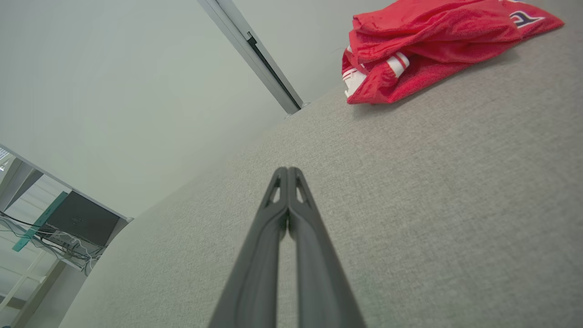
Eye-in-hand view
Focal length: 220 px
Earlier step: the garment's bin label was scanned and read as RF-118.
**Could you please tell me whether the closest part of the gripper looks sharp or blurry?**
Somewhat blurry

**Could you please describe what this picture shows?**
A gripper points out over a light grey surface with a crumpled red piece of fabric on it, with a pale wall behind and some cables and equipment off to the left.

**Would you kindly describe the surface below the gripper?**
A light grey, fabric-like surface

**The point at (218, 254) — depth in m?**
About 0.263 metres

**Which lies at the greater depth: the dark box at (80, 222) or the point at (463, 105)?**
The dark box at (80, 222)

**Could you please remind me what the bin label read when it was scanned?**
The bin label read RF-118.

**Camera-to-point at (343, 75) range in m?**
About 0.397 metres

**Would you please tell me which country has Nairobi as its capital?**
Nairobi is the capital of Kenya.

